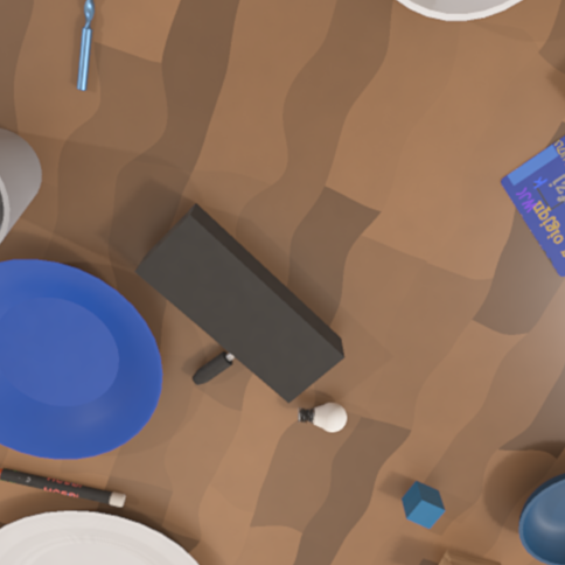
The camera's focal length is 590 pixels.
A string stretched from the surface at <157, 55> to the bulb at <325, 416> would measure 26.9cm.
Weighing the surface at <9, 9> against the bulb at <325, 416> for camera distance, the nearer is the surface at <9, 9>.
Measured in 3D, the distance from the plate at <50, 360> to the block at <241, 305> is 15.6cm.
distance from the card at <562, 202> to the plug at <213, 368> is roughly 26.2cm
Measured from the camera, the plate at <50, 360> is 43.5cm away.
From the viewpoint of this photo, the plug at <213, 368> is 42.8cm away.
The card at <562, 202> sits 39.0cm from the camera.
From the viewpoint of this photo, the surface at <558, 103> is 36.6cm away.
